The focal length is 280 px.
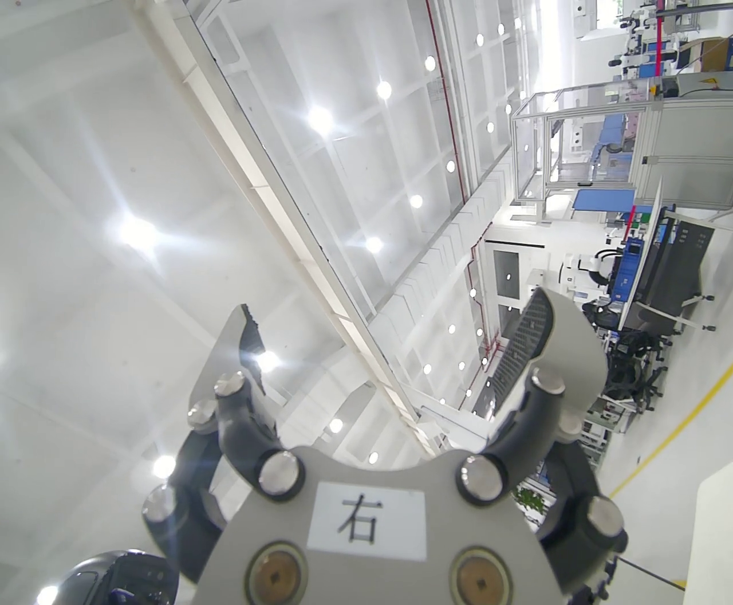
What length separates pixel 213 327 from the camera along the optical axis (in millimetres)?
2869
